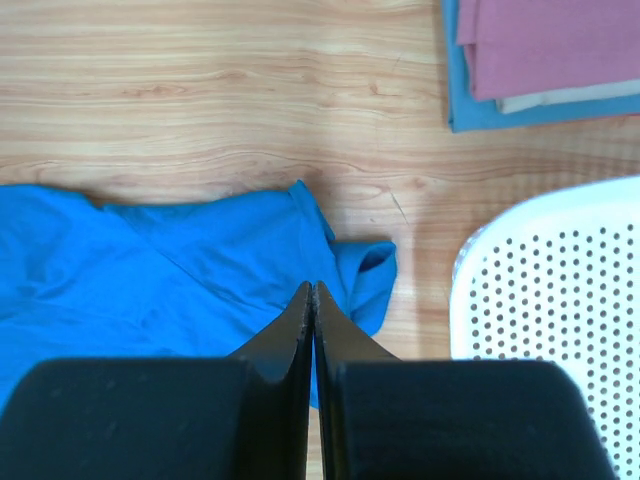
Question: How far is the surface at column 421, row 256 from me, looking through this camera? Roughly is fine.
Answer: Approximately 33 cm.

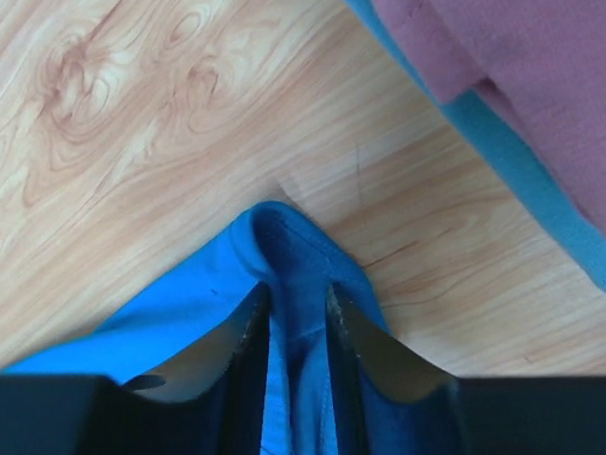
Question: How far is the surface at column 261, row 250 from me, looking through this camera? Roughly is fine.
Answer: Approximately 15 cm.

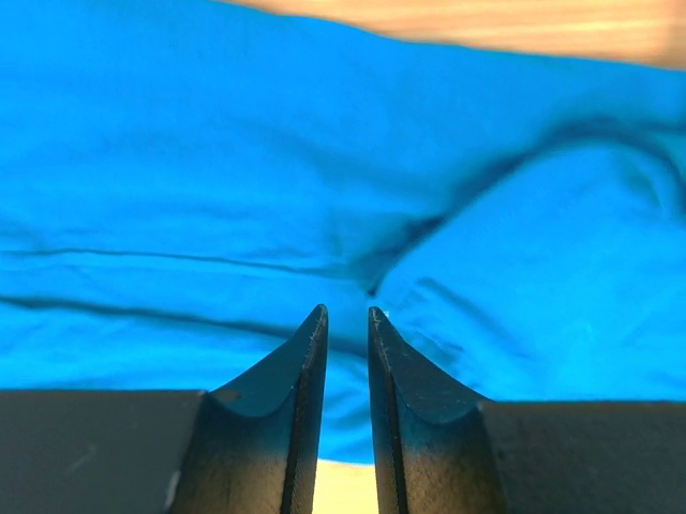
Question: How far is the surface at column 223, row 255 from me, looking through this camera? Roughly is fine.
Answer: Approximately 19 cm.

